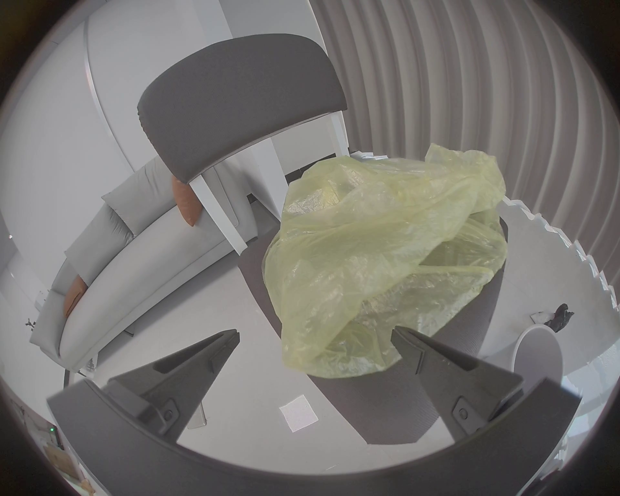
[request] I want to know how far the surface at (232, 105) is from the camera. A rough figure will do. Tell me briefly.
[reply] Around 0.20 metres.
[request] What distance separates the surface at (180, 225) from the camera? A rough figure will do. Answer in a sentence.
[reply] That's 0.68 metres.
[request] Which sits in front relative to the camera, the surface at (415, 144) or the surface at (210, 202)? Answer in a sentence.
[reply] The surface at (210, 202) is closer to the camera.
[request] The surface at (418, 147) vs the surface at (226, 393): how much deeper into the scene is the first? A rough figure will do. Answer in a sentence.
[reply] It's 0.68 metres deeper.
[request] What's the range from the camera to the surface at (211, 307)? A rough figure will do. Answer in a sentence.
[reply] That's 0.81 metres.
